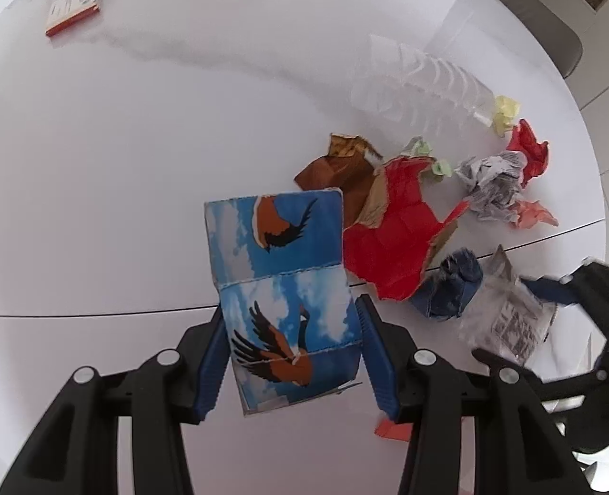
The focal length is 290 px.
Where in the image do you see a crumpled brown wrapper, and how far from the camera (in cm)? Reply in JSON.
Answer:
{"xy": [339, 171], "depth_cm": 19.2}

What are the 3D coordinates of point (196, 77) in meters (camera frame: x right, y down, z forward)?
(-0.091, -0.144, 0.207)

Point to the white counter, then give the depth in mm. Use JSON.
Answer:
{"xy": [86, 185], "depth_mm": 173}

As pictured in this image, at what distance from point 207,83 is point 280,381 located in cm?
22.7

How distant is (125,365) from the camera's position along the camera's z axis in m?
0.155

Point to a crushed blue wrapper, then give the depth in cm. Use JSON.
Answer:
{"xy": [453, 285], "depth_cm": 17.2}

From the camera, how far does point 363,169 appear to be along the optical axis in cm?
19.1

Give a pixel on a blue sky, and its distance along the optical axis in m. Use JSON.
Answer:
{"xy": [281, 290], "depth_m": 0.101}

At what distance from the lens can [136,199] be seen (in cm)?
17.9

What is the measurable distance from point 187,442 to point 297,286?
14.8 centimetres

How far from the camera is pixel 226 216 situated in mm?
98

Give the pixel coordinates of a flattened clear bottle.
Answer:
(424, 80)

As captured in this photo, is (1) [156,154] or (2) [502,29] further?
(2) [502,29]

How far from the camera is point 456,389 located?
0.063 metres

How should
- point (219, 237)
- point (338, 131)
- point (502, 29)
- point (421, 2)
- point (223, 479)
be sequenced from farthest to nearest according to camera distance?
point (502, 29)
point (421, 2)
point (338, 131)
point (223, 479)
point (219, 237)

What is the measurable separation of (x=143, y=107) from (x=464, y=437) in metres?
0.385

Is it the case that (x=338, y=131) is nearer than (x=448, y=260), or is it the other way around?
(x=448, y=260)

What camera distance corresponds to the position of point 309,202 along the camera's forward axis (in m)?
0.104

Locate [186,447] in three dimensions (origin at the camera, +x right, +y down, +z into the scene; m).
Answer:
(-0.077, 0.135, 0.151)

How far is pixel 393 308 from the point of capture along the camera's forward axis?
19.5 cm

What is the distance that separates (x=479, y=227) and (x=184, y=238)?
9.26 inches

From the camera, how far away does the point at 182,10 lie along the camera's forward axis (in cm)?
22.4
